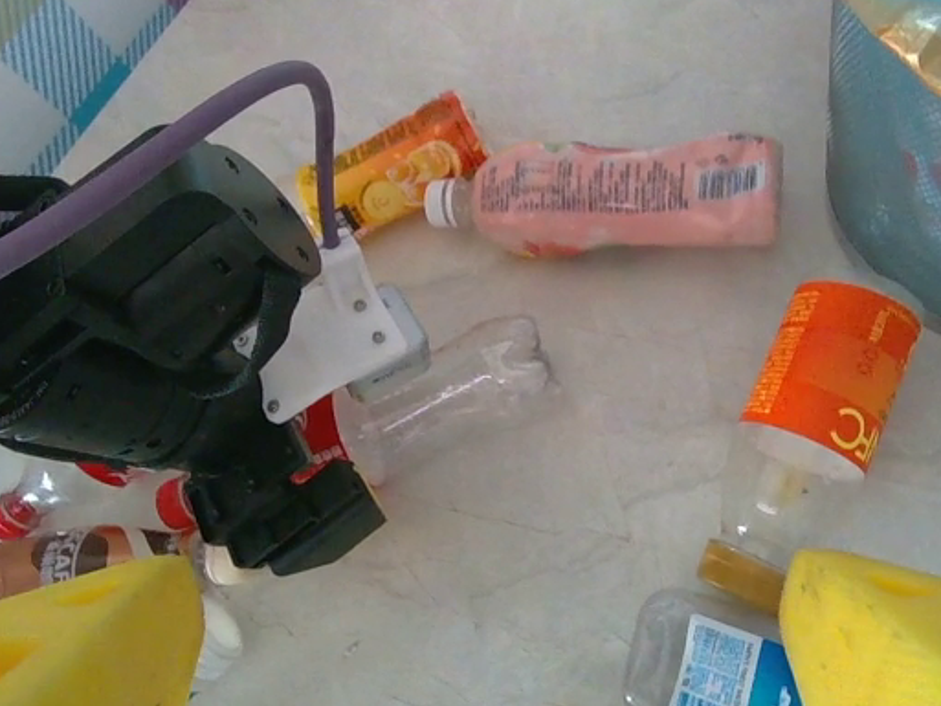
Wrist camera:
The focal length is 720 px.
Query: Turning the camera which way, right or left, would succeed in moving the orange bottle @ 826,362 toward the centre of the frame?
Result: Right.
Query: With pixel columns counted from the left edge, is the orange bottle @ 826,362's column minus the centre column positive or negative?
Result: Positive.
